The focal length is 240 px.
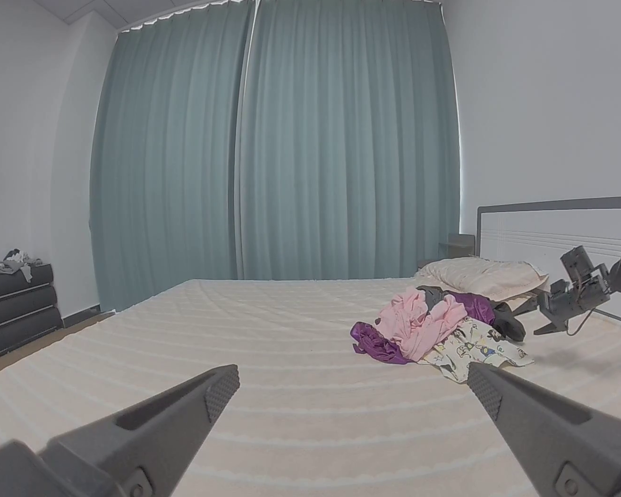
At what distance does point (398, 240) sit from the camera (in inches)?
70.17

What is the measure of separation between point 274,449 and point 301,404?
0.120 meters

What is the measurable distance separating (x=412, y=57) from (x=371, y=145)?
909 millimetres

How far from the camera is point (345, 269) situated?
183.0cm

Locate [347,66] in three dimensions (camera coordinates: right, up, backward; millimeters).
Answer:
(246, 1456, -1661)

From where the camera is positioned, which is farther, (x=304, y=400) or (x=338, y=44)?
(x=338, y=44)

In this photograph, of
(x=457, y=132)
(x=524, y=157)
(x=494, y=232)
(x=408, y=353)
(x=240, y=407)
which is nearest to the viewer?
(x=240, y=407)

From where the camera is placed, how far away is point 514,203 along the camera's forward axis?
1.063 metres

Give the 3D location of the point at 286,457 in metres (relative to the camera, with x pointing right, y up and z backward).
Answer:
(-0.050, -0.325, -0.315)

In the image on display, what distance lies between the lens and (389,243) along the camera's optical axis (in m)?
1.791

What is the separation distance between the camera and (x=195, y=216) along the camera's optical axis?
189.9 cm

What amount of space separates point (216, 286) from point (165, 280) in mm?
890

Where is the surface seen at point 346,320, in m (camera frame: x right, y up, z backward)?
(0.125, -0.261, -0.859)

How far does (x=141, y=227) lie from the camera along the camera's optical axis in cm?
195.9

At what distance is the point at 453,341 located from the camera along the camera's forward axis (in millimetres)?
572

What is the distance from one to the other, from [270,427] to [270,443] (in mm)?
38

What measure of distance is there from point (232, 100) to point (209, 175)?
614 mm

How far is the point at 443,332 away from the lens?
1.943ft

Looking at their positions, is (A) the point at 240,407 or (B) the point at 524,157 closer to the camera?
(A) the point at 240,407

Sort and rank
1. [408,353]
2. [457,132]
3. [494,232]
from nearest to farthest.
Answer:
1. [408,353]
2. [494,232]
3. [457,132]

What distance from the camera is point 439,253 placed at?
5.947 feet

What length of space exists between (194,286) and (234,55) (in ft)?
6.031

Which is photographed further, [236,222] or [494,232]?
[236,222]
